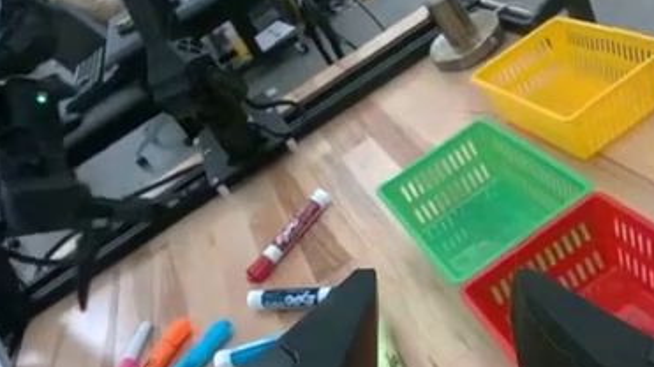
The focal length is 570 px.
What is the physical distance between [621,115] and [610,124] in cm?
1.1

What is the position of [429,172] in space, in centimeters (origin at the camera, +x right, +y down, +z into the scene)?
(8.8, -1.0, 48.2)

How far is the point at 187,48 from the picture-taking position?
2.323ft

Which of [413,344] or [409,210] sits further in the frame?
[409,210]

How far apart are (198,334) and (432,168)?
27.2 centimetres

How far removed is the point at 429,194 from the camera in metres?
0.487

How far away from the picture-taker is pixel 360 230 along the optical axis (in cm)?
54.7

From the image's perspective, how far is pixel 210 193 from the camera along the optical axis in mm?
766

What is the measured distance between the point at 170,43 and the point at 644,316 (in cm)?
57.7

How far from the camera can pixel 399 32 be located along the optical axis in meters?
0.858

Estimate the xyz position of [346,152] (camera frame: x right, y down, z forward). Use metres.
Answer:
(0.025, -0.036, 0.679)

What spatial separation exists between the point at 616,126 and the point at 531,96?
4.79 inches

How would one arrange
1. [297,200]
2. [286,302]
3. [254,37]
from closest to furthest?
[286,302] < [297,200] < [254,37]

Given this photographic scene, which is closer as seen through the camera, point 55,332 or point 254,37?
point 55,332

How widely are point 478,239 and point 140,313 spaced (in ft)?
1.262

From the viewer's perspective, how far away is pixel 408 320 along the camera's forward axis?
42.7 centimetres

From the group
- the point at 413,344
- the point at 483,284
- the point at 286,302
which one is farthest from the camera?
the point at 286,302

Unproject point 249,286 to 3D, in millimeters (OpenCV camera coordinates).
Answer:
(-74, 101, 570)

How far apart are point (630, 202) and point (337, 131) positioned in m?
0.400

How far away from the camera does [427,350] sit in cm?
39.6

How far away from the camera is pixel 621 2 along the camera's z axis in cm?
230.3

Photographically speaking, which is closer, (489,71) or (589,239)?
(589,239)

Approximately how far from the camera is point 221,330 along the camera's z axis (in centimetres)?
52.1
